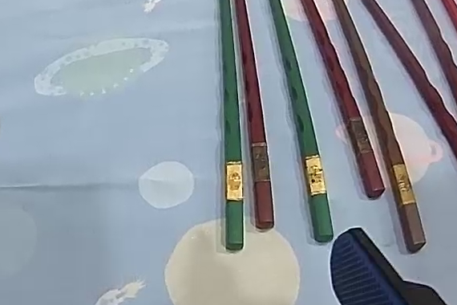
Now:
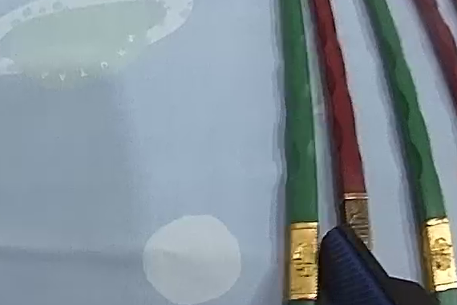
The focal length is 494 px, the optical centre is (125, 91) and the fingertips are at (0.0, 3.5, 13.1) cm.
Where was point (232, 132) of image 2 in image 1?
[191, 116]
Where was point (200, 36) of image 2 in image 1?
[173, 66]
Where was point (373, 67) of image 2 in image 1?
[278, 74]
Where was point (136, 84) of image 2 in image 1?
[135, 94]
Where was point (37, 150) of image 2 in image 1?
[78, 134]
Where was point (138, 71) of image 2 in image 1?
[136, 88]
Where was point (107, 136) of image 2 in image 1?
[118, 123]
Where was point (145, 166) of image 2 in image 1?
[140, 137]
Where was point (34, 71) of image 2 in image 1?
[75, 91]
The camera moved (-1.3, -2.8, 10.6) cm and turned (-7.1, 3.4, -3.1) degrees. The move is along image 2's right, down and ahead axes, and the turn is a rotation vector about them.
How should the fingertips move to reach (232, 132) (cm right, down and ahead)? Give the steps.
In image 1: (191, 116)
Lens distortion: small
Without the rotation = (191, 116) rotated by (7.1, -3.4, 3.1) degrees = (162, 57)
Disparity in y = 57 - 132 = -75 px
Pixels from centre = 57 - 91 = -34 px
Depth = (focal length * move down - pixels from centre * move ahead) / disparity = (494 * (-2.8) - (-34) * 10.6) / (-75) = (-1383.2 - (-360.4)) / (-75) = -1022.8 / (-75) = 13.6 cm
Right of the camera = (x - centre x) * depth / focal length = (232 - 125) * 13.6 / 494 = 2.9 cm
Down from the camera = (y - centre y) * depth / focal length = (132 - 91) * 13.6 / 494 = 1.1 cm
Offset = (right, down, depth) - fingertips = (2.9, 1.1, 13.6) - (0.0, 3.5, 13.1) = (2.9, -2.4, 0.5) cm
Would the fingertips close on that exact spot? no
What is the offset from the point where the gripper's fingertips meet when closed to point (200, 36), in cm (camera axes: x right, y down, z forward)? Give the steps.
In image 1: (173, 66)
Lens distortion: small
Without the rotation = (173, 66) rotated by (7.1, -3.4, 3.1) degrees = (147, 6)
Disparity in x = 147 - 200 = -53 px
Pixels from centre = 147 - 125 = 22 px
Depth = (focal length * move right - pixels from centre * move ahead) / disparity = (494 * (-1.3) - 22 * 10.6) / (-53) = (-642.2 - 233.2) / (-53) = -875.4 / (-53) = 16.5 cm
Right of the camera = (x - centre x) * depth / focal length = (200 - 125) * 16.5 / 494 = 2.5 cm
Down from the camera = (y - centre y) * depth / focal length = (36 - 91) * 16.5 / 494 = -1.8 cm
Offset = (right, down, depth) - fingertips = (2.5, -1.8, 16.5) - (0.0, 3.5, 13.1) = (2.5, -5.3, 3.4) cm
Would the fingertips close on that exact spot? no
